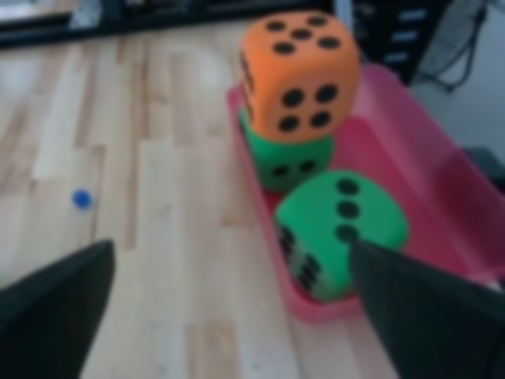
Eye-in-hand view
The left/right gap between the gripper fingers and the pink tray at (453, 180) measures 21.7 cm to the right.
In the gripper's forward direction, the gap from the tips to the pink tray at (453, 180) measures 19.8 cm.
